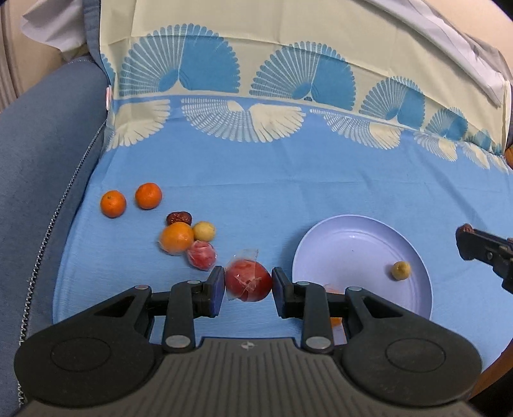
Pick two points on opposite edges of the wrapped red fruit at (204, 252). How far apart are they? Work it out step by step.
Actual span ~ 3.3 cm
Edges: (193, 267), (211, 244)
Span in pixels = sqrt((211 - 193)**2 + (267 - 244)**2) = 29 px
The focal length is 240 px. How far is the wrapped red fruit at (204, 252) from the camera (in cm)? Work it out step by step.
Distance = focal length * actual span / span in pixels = 240 * 3.3 / 29 = 27.3 cm
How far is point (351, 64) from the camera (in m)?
0.475
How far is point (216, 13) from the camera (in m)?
0.364
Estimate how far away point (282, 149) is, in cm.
43.6
